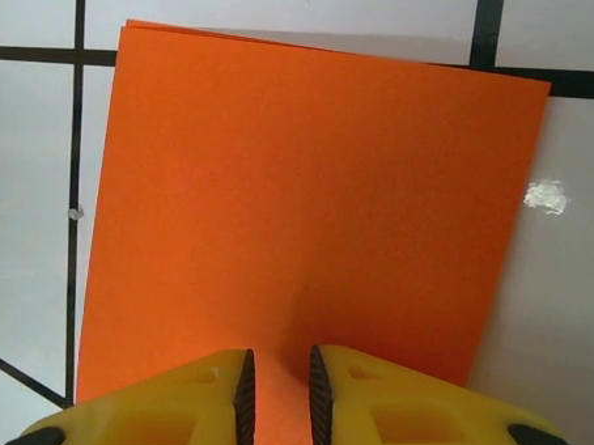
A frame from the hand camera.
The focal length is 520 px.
TCP to the orange paper seen at (300, 196) along tool axis - 2 cm
